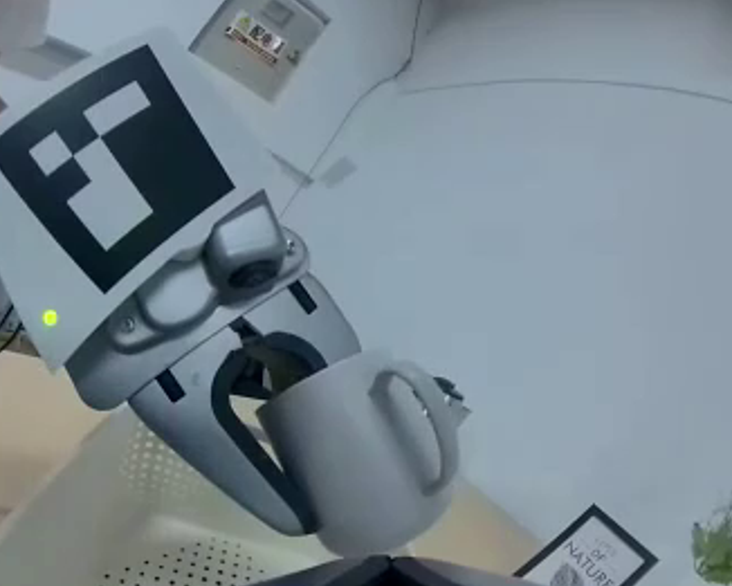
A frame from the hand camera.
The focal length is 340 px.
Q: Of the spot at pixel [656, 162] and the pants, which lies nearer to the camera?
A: Not in this picture.
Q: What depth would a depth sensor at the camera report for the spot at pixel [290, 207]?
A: 201.8 cm.
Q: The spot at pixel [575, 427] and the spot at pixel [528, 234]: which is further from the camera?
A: The spot at pixel [528, 234].
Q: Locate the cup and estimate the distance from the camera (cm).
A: [346, 450], 13.1 cm
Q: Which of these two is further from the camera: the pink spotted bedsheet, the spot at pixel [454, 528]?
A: Pink spotted bedsheet not visible.
